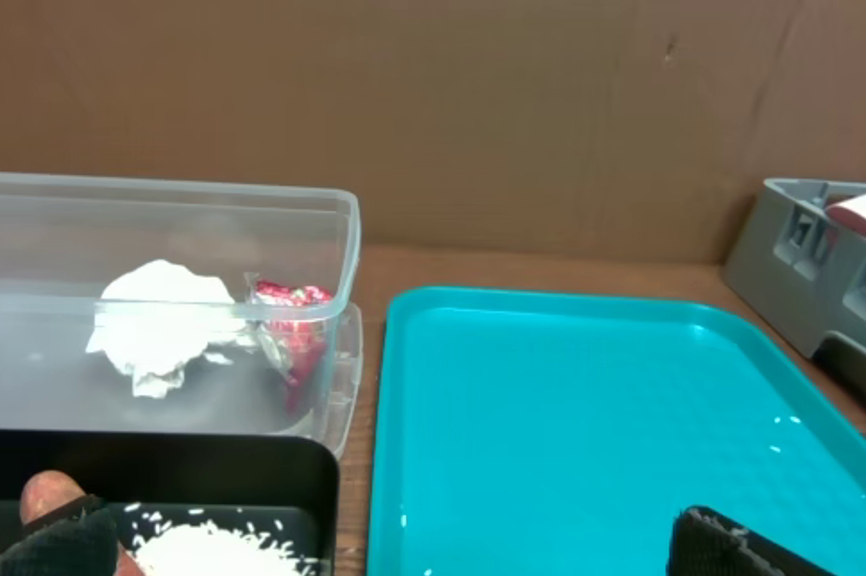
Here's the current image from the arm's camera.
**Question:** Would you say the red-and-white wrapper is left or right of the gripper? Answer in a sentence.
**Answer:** Measured against the claw, the red-and-white wrapper lies left.

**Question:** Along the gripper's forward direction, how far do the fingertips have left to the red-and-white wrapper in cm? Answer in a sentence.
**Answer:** The approach depth from the fingertips to the red-and-white wrapper is about 19.1 centimetres.

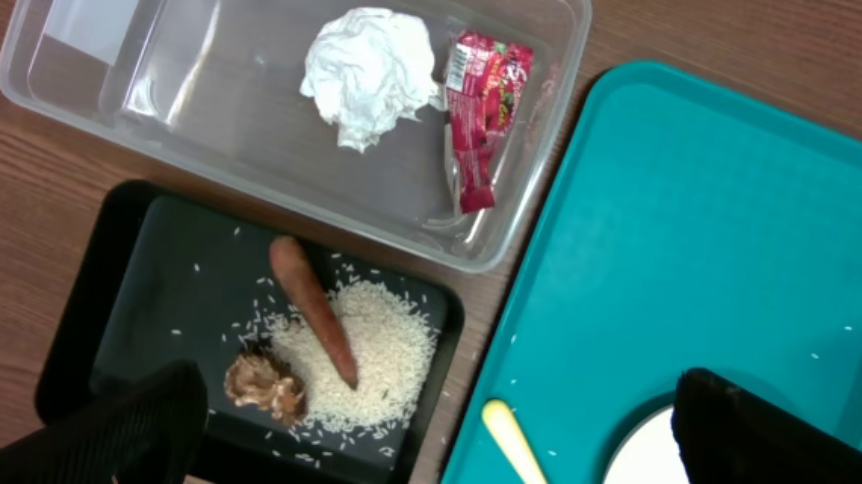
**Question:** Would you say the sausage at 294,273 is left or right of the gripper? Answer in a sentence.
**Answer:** Measured against the claw, the sausage lies left.

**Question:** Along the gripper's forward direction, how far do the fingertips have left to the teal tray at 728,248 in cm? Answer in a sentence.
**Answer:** The approach depth from the fingertips to the teal tray at 728,248 is about 27.4 centimetres.

